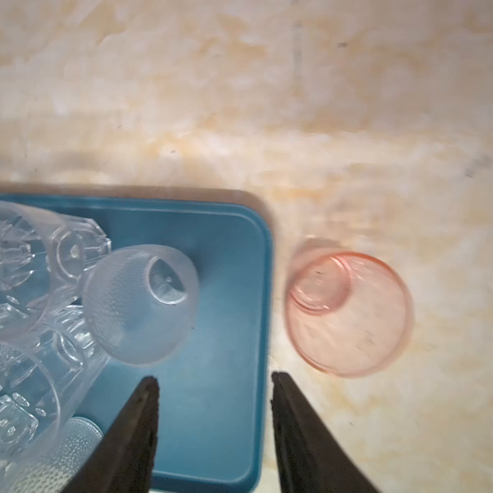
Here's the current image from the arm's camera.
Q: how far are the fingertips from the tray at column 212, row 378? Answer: 18.2 centimeters.
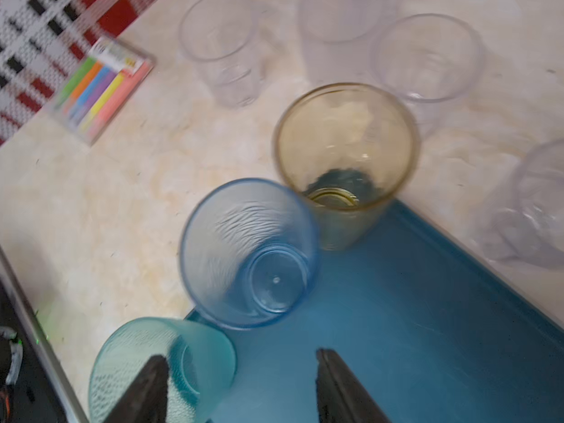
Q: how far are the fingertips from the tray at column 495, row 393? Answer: 26.8 centimeters.
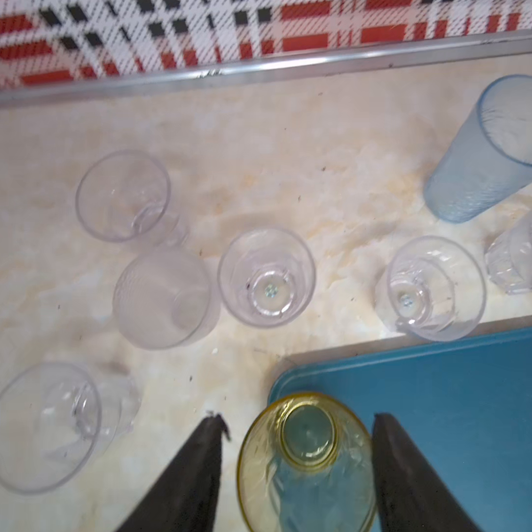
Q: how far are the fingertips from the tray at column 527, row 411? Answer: 34.8 centimeters.
